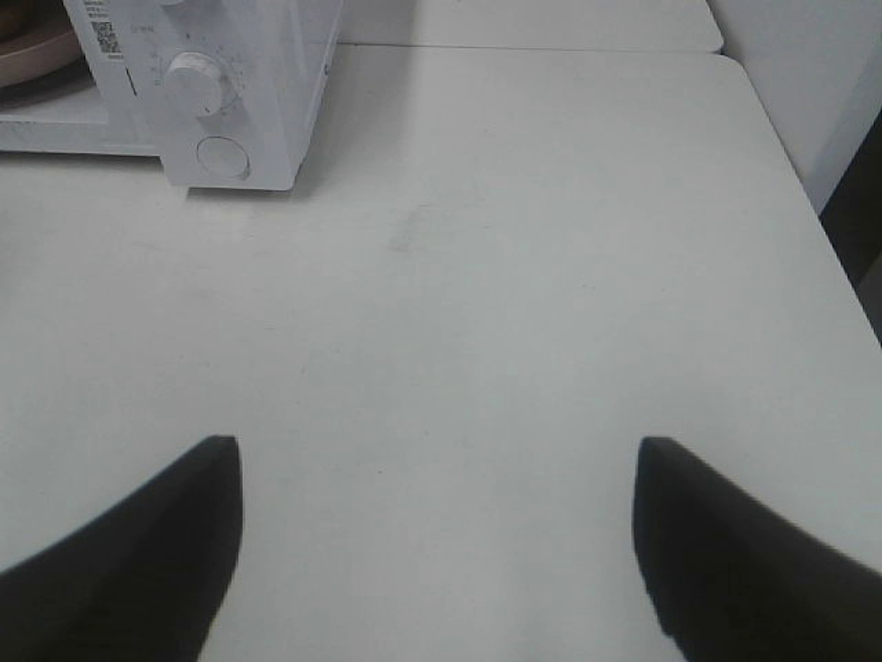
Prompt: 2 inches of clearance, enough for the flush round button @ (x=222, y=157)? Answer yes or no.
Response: yes

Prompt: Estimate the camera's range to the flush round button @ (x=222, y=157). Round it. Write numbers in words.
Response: twenty inches

